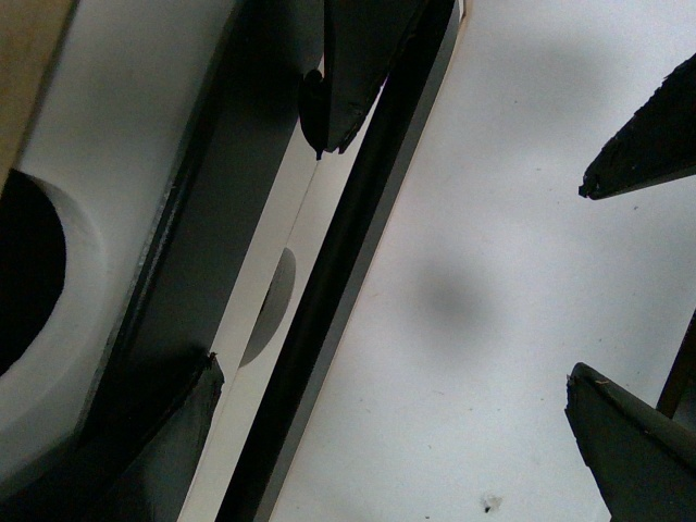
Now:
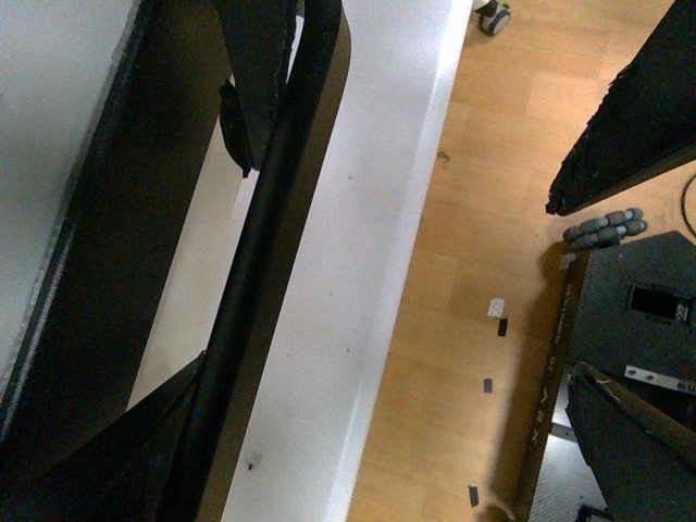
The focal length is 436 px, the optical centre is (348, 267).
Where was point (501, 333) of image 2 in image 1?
hidden
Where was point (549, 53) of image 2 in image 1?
out of view
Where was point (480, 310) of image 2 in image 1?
hidden
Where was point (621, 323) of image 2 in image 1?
out of view
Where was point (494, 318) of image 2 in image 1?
hidden
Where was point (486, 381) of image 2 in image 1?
hidden
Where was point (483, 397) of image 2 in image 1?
hidden
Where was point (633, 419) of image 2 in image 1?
on the gripper
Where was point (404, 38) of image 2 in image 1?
out of view
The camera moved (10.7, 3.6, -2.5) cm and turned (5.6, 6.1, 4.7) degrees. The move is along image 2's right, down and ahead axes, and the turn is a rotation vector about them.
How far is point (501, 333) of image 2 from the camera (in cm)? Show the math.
Match in image 1: hidden, so can't triangulate
Depth by eye ≈ 92.1 cm
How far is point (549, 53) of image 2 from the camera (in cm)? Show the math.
Match in image 1: out of view, so can't triangulate
Depth by eye ≈ 97.2 cm
